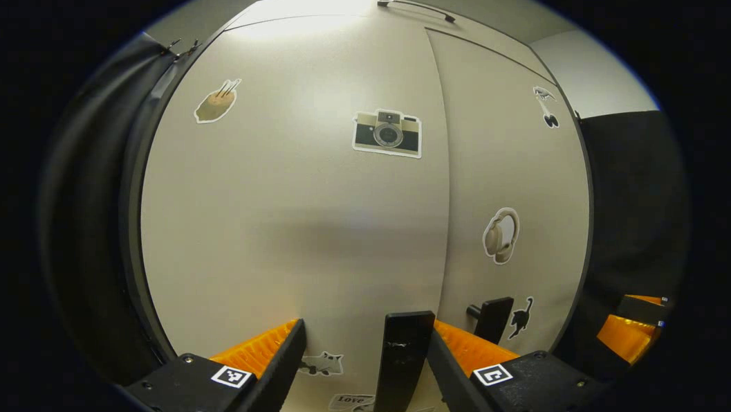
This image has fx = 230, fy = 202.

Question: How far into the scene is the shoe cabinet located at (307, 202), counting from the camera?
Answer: 146 mm

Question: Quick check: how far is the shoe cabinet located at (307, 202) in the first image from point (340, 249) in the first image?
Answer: 42 mm

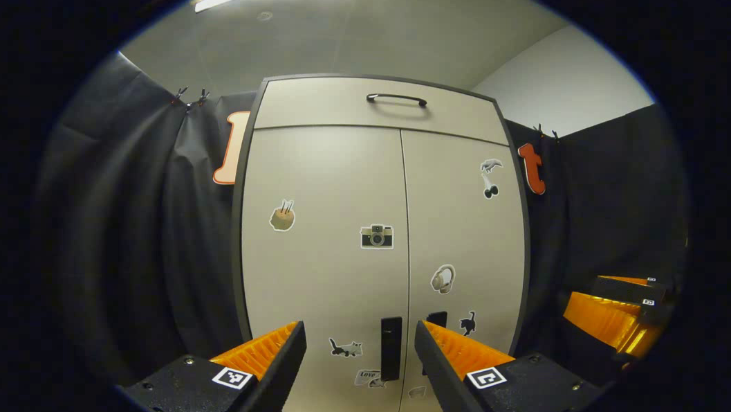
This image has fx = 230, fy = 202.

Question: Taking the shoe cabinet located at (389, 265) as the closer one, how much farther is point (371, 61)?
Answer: 1258 mm

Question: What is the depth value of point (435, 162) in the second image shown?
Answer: 353 mm

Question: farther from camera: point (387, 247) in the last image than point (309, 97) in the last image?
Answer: Nope

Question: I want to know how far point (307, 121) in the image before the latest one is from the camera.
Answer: 153 mm

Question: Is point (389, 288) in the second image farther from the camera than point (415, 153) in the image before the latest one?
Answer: Yep

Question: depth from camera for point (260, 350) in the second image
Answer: 87 mm

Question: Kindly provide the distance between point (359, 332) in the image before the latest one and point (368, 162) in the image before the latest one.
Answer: 142 mm

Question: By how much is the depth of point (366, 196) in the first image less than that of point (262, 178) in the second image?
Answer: 155 mm

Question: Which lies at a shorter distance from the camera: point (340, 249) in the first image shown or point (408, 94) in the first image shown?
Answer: Point (340, 249) in the first image shown

